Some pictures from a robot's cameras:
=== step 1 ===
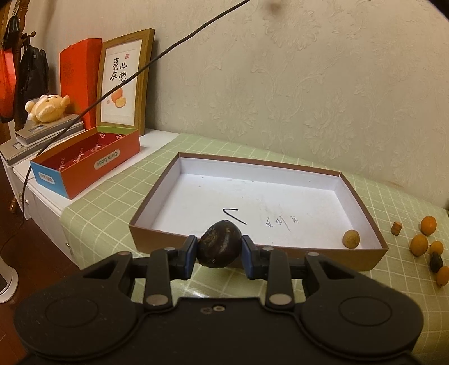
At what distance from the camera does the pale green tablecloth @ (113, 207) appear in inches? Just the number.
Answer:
12.1
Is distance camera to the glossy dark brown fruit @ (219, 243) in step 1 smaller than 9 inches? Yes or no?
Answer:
yes
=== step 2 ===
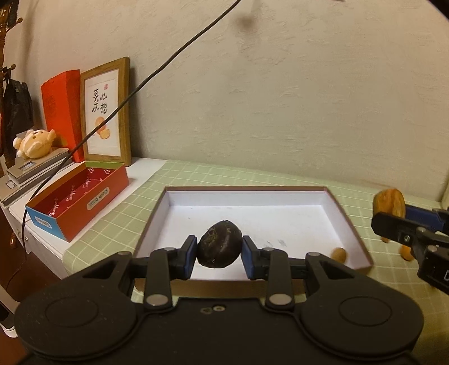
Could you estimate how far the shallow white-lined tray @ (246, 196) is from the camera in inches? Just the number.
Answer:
15.9
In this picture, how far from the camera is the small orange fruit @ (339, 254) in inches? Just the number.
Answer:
10.4
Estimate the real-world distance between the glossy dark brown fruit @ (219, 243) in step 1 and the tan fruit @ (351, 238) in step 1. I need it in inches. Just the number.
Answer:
8.8
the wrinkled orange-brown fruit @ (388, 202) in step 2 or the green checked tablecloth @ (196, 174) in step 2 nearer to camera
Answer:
wrinkled orange-brown fruit
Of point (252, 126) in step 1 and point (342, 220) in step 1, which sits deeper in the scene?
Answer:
point (252, 126) in step 1
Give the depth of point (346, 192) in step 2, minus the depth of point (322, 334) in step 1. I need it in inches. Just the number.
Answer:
16.0
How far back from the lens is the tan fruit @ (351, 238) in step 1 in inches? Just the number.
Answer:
9.9
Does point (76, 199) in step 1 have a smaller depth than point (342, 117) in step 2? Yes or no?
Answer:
yes
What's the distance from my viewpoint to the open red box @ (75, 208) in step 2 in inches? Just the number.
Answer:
13.3
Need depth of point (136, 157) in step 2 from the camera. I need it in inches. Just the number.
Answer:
26.5
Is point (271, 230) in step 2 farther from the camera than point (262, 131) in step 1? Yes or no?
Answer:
no
